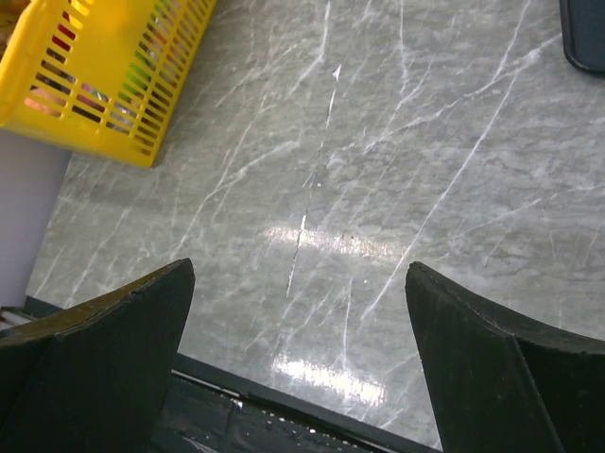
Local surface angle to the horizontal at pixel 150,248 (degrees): 0
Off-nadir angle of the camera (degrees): 27
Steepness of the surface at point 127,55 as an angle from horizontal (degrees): 84
